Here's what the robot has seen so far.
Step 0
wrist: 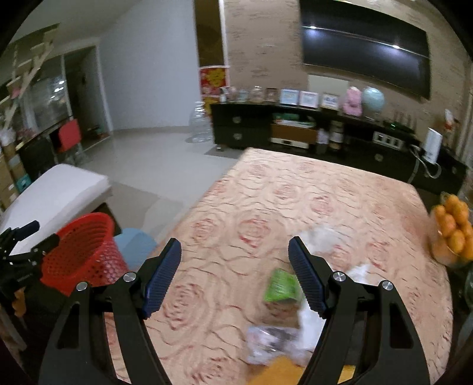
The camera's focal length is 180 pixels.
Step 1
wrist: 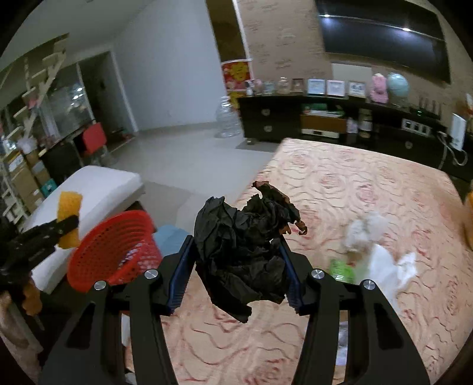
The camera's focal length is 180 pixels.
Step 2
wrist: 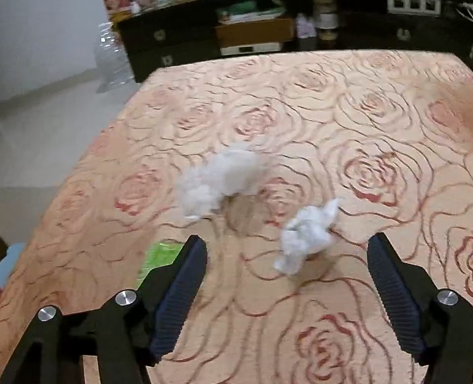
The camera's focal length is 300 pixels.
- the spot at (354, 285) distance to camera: 19.9cm
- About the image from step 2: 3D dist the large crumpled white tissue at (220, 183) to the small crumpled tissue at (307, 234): 9.1cm
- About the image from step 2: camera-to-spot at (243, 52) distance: 129.6cm
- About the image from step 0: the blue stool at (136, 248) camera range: 45.4cm
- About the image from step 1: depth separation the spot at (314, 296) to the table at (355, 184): 29.9cm
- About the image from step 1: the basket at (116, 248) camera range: 35.1cm
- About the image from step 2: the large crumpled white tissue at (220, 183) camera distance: 26.0cm
